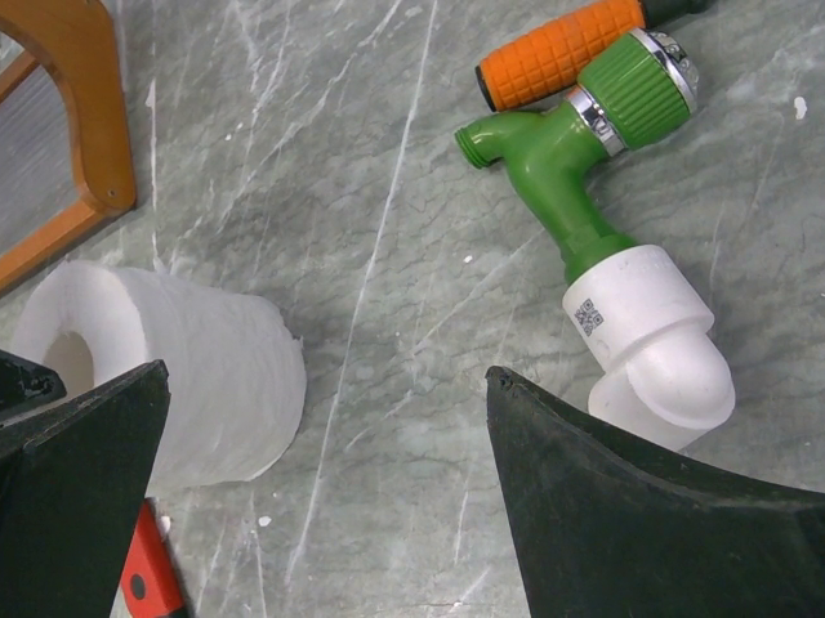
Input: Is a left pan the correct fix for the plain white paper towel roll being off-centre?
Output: Yes
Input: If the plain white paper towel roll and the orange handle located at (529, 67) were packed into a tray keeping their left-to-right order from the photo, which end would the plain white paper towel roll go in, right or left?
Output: Left
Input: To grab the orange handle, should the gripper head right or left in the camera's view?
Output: Right
